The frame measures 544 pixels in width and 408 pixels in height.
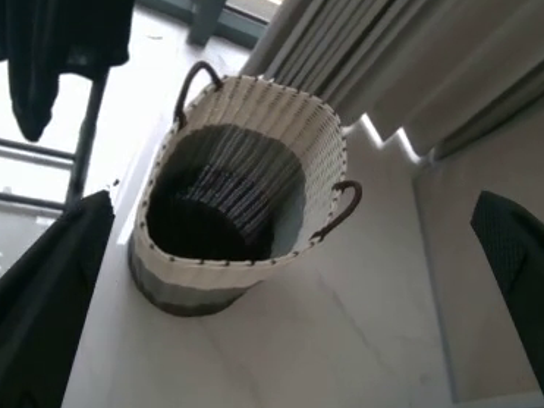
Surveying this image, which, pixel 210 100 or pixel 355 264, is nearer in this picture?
pixel 210 100

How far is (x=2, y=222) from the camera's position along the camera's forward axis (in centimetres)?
106.2

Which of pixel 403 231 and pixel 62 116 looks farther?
pixel 403 231

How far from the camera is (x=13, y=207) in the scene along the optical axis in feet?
3.56

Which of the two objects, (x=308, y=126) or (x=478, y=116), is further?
(x=478, y=116)

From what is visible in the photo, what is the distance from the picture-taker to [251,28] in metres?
1.62

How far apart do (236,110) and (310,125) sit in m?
0.18

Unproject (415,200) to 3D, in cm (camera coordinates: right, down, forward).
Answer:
(55.4, -1.4, 185.9)

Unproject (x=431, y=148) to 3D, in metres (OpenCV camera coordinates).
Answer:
(0.585, -0.202, 1.771)

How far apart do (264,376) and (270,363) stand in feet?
0.14

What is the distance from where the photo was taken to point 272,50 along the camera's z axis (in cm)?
148.4

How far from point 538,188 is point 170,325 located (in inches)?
45.93

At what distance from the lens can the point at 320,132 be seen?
3.718ft

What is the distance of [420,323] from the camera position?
1.64m

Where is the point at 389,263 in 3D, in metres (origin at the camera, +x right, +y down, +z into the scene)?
(0.408, 0.208, 1.673)

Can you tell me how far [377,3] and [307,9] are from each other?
7.66 inches

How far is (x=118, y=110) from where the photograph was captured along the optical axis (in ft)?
4.25

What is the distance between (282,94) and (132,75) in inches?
20.63

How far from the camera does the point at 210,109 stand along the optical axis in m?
1.00

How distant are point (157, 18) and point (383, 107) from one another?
0.81 metres

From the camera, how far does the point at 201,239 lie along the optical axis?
4.181 feet
